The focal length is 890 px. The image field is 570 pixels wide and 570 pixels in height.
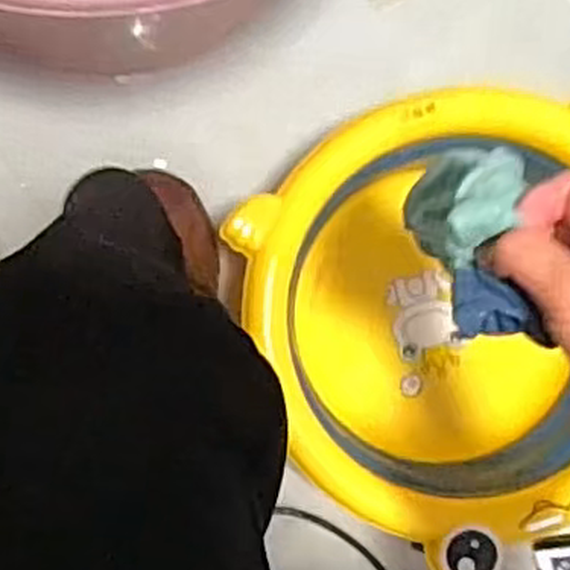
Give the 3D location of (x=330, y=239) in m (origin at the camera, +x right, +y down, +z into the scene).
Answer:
(0.032, -0.034, 0.679)

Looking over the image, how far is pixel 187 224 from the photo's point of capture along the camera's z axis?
0.623m

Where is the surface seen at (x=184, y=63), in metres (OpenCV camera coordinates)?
(-0.080, -0.175, 0.700)

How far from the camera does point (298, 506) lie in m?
0.693

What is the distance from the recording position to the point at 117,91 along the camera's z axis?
2.273 feet

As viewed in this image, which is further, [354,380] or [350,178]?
[354,380]

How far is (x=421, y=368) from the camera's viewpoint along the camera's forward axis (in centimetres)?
68.9

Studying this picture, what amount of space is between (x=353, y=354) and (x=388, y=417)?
0.054 metres

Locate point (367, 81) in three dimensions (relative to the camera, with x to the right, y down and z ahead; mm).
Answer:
(61, -156, 701)

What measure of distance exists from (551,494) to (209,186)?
31.5 centimetres

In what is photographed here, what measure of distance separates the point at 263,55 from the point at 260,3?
0.129 feet

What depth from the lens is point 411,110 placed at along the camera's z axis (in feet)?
1.931

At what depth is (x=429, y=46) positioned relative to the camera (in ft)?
2.320

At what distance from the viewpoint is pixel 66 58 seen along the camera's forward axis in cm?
68.7

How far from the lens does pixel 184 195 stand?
636 millimetres

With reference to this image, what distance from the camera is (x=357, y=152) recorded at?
58.6cm

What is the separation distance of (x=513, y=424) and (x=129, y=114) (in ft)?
1.220

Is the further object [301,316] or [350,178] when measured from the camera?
[301,316]

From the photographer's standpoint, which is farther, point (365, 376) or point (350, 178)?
point (365, 376)

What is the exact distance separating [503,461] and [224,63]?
0.371m

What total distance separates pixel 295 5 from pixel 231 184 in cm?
15.0
